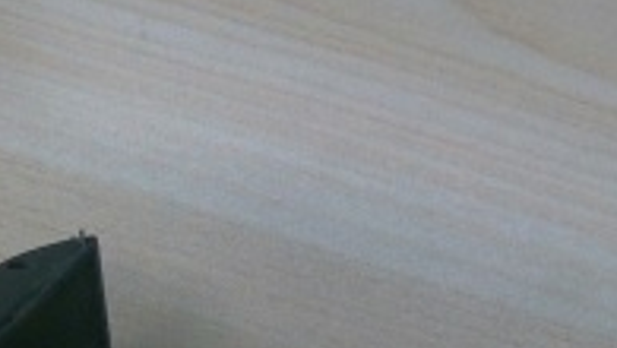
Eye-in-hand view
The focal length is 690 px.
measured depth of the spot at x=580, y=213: 0.112 m.
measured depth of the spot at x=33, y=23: 0.141 m.
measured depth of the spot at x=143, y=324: 0.106 m.
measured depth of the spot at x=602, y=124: 0.121 m.
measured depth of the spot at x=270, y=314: 0.106 m.
